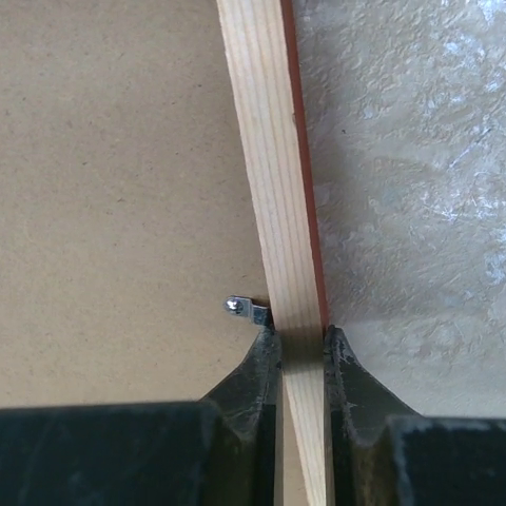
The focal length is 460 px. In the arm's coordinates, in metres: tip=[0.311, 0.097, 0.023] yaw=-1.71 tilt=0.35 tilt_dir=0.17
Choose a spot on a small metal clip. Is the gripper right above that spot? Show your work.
Small metal clip: pixel (244, 307)
Spot straight below the gripper: (310, 319)
Offset right in the picture ≈ -0.023 m
Offset up in the picture ≈ 0.004 m
Picture right, in the arm's axes = (cos(yaw), sin(yaw)) = (cos(-1.71), sin(-1.71)) = (-0.139, -0.990)
Picture up, in the arm's axes = (-sin(yaw), cos(yaw)) = (0.990, -0.139)
Move = offset right × picture right + offset up × picture up = -0.023 × (-0.139, -0.990) + 0.004 × (0.990, -0.139) = (0.007, 0.022) m
Goal = tip + move = (0.311, 0.097) + (0.007, 0.022) = (0.318, 0.119) m
Length of the move = √(0.007² + 0.022²) = 0.023 m
Lined up (within 0.02 m)? 0.023 ≥ 0.02, so no
